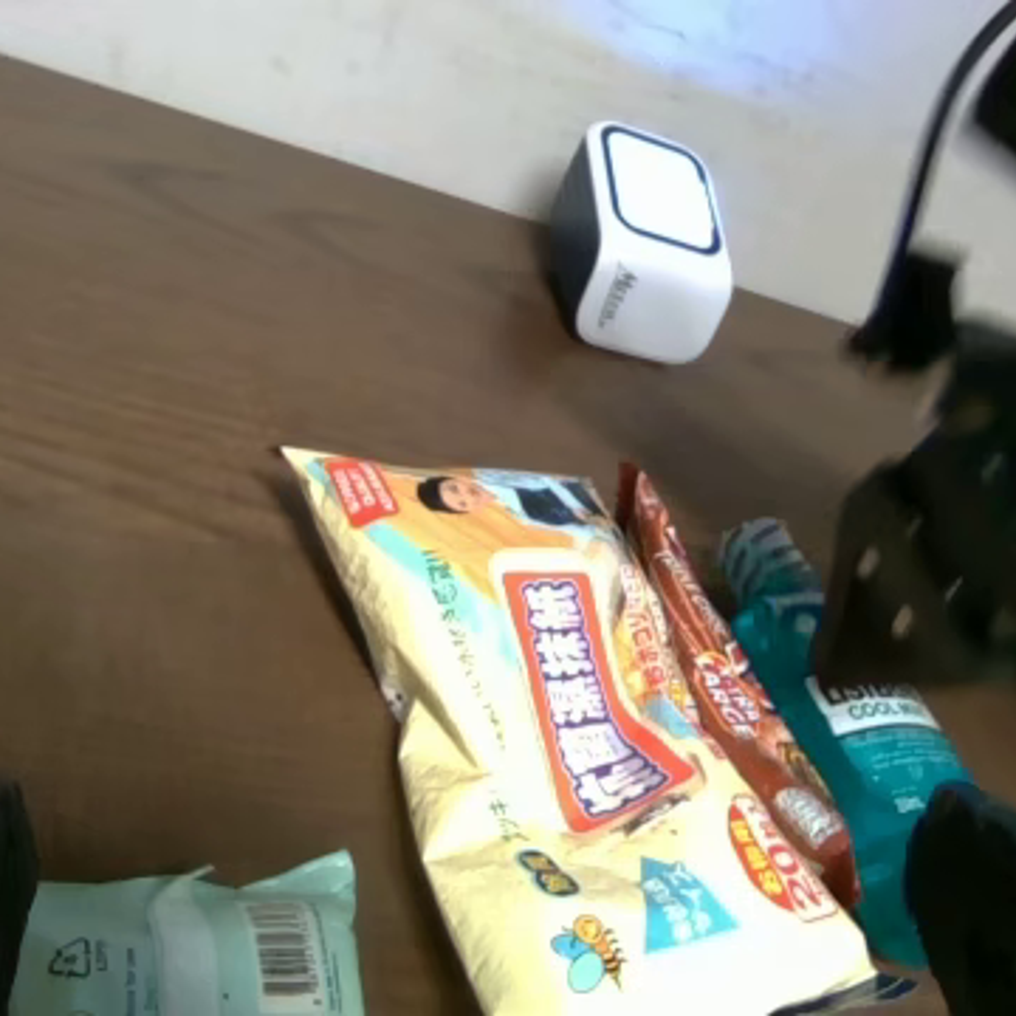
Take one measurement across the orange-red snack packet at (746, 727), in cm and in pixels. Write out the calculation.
Physical span ≈ 15.8 cm
Endpoints: (618, 500), (849, 908)
Apparent span = √((849 − 618)² + (908 − 500)²) = 469 px
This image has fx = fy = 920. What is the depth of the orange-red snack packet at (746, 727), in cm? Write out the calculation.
Distance = focal length × physical span / apparent span = 920 × 15.8 / 469 = 31.0 cm
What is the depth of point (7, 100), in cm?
48.0
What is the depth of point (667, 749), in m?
0.281
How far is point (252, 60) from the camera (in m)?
0.537
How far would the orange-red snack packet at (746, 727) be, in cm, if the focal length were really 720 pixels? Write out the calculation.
Distance = focal length × physical span / apparent span = 720 × 15.8 / 469 = 24.3 cm
